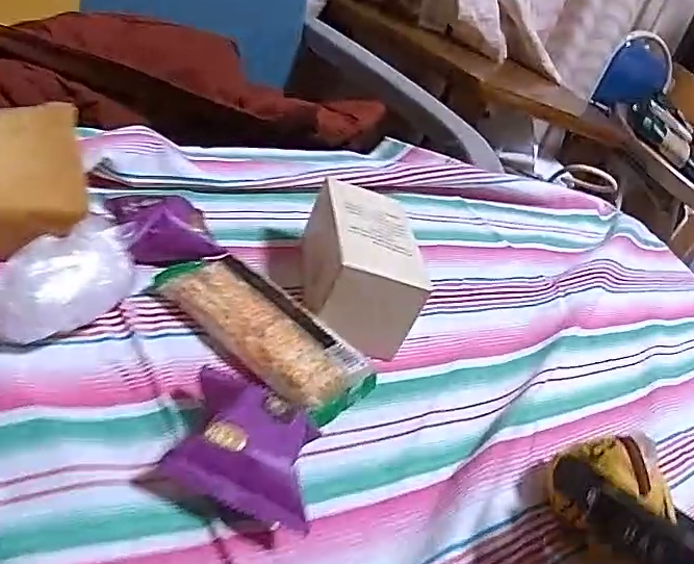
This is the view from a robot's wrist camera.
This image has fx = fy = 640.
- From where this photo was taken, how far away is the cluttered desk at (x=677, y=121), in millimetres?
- 1832 millimetres from the camera.
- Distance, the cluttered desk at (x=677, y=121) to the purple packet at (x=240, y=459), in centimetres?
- I'd say 206.3 centimetres.
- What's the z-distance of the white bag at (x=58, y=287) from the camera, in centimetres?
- Roughly 23.8 centimetres.
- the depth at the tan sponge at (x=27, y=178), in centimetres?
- The depth is 28.0 centimetres.
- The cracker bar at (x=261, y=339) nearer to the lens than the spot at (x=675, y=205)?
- yes
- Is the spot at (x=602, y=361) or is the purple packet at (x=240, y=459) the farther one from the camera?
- I think the spot at (x=602, y=361).
